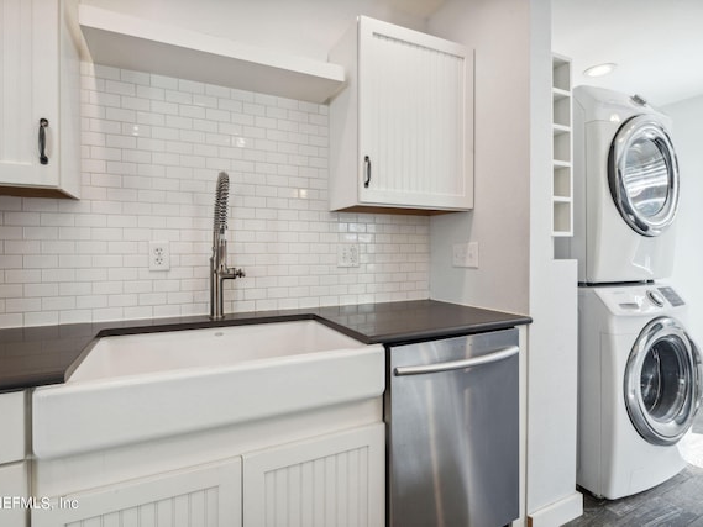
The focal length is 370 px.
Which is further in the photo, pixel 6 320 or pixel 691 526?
pixel 691 526

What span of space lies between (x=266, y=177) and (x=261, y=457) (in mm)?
1206

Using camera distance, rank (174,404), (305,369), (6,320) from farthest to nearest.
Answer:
(6,320) → (305,369) → (174,404)

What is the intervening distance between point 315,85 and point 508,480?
185cm

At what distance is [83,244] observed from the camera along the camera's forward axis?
1.40 m

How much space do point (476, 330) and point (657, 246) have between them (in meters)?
1.36

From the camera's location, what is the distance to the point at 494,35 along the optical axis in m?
1.72

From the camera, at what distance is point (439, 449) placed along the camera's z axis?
129 cm

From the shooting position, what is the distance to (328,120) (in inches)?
74.0

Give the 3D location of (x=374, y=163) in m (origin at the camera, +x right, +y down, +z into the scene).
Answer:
(0.10, -0.44, 1.61)

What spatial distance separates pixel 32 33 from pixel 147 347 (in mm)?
1063

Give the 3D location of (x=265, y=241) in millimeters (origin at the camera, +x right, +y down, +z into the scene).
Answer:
(-414, -106, 1735)

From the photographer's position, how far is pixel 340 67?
64.0 inches

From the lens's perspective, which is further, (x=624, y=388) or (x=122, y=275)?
(x=624, y=388)

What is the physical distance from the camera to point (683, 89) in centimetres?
305

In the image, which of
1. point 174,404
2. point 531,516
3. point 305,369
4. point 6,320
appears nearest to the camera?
point 174,404

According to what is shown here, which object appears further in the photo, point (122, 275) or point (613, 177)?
point (613, 177)

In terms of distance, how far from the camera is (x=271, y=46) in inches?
68.3

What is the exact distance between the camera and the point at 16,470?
0.78 metres

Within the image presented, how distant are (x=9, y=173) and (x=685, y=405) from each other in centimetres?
307

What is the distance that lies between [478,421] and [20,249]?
1.82 metres

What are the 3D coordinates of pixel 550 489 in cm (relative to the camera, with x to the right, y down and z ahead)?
(87, 99, 165)

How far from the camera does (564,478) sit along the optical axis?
1.69 meters
